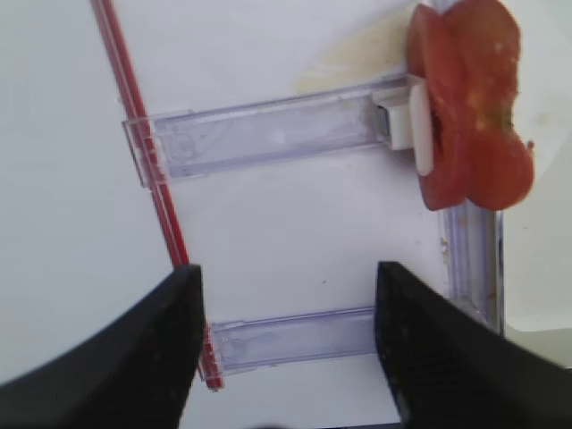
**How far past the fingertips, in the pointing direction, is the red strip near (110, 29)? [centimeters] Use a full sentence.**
Along the tool axis, the red strip near (110, 29) sits beyond the tool tip by 14.1 centimeters.

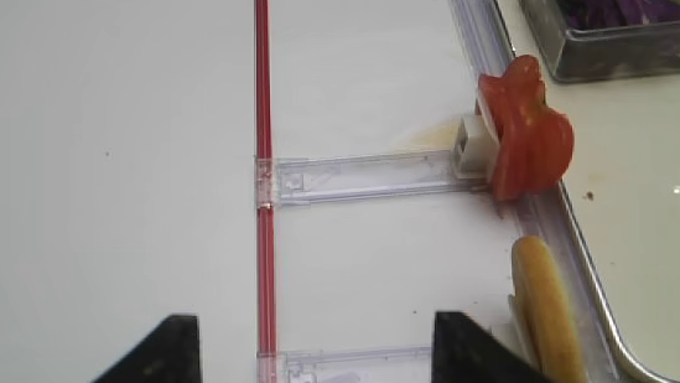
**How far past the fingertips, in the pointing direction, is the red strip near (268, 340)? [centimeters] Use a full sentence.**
Along the tool axis, the red strip near (268, 340) sits beyond the tool tip by 19.7 centimeters.

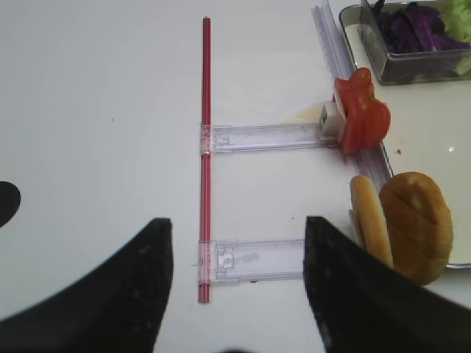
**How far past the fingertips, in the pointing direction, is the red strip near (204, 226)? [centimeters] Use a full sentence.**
Along the tool axis, the red strip near (204, 226) sits beyond the tool tip by 20.3 centimeters.

